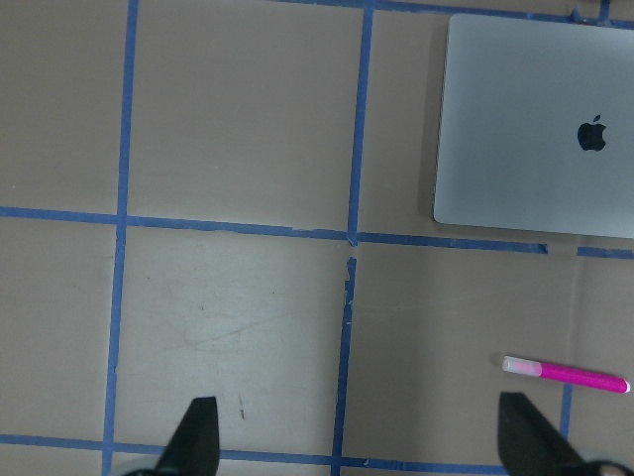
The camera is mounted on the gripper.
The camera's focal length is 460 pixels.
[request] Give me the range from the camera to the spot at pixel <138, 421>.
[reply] 48.1cm
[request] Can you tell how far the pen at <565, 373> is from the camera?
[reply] 47.6cm
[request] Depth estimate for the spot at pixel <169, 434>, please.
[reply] 48.2cm
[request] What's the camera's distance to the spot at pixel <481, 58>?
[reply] 46.8cm
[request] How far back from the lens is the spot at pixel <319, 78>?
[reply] 46.9cm
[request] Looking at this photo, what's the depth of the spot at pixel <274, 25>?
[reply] 46.6cm
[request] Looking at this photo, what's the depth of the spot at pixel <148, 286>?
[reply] 47.5cm
